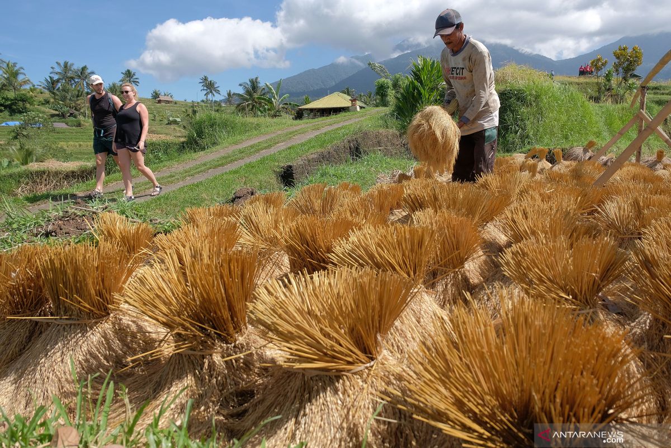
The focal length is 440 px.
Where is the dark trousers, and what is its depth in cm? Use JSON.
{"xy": [473, 157], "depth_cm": 397.3}
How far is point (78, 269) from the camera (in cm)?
205.5
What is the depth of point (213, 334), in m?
1.91
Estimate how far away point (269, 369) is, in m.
1.92
